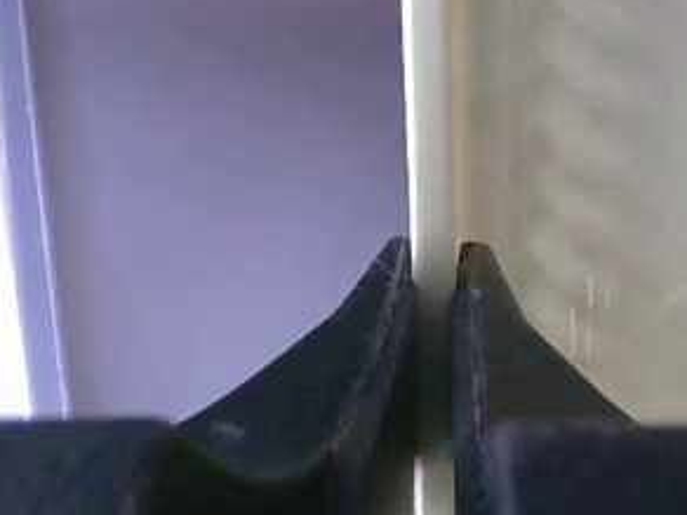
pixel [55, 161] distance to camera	25.8 cm
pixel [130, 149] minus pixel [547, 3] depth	9.0 cm
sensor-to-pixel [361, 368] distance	9.3 cm
